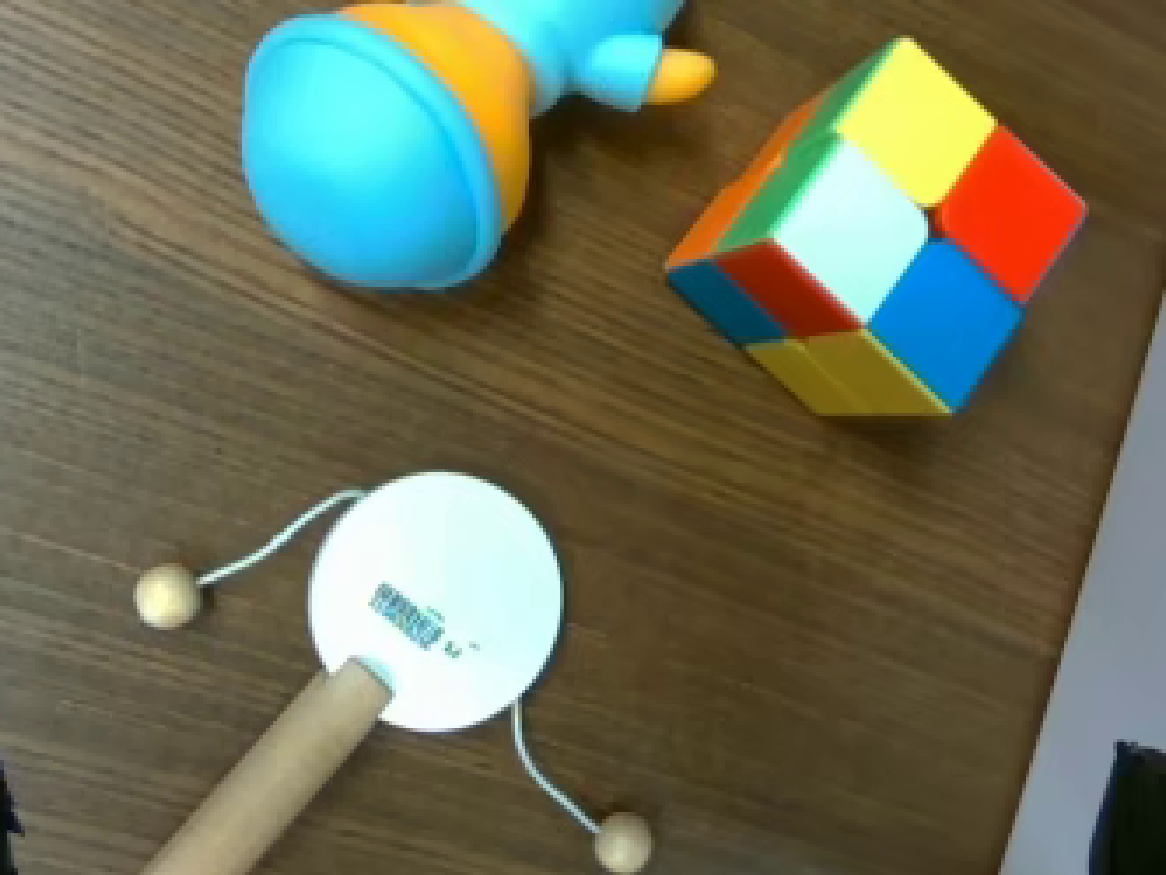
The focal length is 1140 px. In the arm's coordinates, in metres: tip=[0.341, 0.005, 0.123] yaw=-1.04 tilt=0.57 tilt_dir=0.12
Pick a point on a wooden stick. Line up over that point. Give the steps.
Wooden stick: pixel (327, 719)
Going straight down, the gripper lands at: (383, 616)
Gap right in the picture ≈ -0.010 m
Gap up in the picture ≈ -0.019 m
Picture right, in the arm's axes = (cos(yaw), sin(yaw)) = (cos(-1.04), sin(-1.04)) = (0.506, -0.862)
Picture up, in the arm's axes = (-sin(yaw), cos(yaw)) = (0.862, 0.506)
Move = gap right × picture right + gap up × picture up = -0.010 × (0.506, -0.862) + (-0.019) × (0.862, 0.506) = (-0.021, -0.001) m
Target = tip + move = (0.341, 0.005) + (-0.021, -0.001) = (0.320, 0.004) m
Distance to move = √((-0.021)² + (-0.001)²) = 0.021 m
Lined up before the move (within 0.02 m)? 0.021 ≥ 0.02, so no
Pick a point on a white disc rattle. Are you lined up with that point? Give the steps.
White disc rattle: pixel (435, 586)
Going straight down, the gripper lands at: (383, 616)
Gap right in the picture ≈ 0.010 m
Gap up in the picture ≈ 0.006 m
Picture right, in the arm's axes = (cos(yaw), sin(yaw)) = (cos(-1.04), sin(-1.04)) = (0.506, -0.862)
Picture up, in the arm's axes = (-sin(yaw), cos(yaw)) = (0.862, 0.506)
Move = gap right × picture right + gap up × picture up = 0.010 × (0.506, -0.862) + 0.006 × (0.862, 0.506) = (0.010, -0.006) m
Target = tip + move = (0.341, 0.005) + (0.010, -0.006) = (0.351, -0.001) m
Distance to move = √(0.010² + (-0.006)²) = 0.012 m
Lined up (within 0.02 m)? 0.012 < 0.02, so yes
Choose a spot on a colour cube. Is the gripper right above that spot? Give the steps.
Colour cube: pixel (863, 260)
Going straight down, the gripper lands at: (383, 616)
Gap right in the picture ≈ 0.078 m
Gap up in the picture ≈ 0.066 m
Picture right, in the arm's axes = (cos(yaw), sin(yaw)) = (cos(-1.04), sin(-1.04)) = (0.506, -0.862)
Picture up, in the arm's axes = (-sin(yaw), cos(yaw)) = (0.862, 0.506)
Move = gap right × picture right + gap up × picture up = 0.078 × (0.506, -0.862) + 0.066 × (0.862, 0.506) = (0.096, -0.034) m
Target = tip + move = (0.341, 0.005) + (0.096, -0.034) = (0.437, -0.029) m
Distance to move = √(0.096² + (-0.034)²) = 0.102 m
Lined up (within 0.02 m)? 0.102 ≥ 0.02, so no
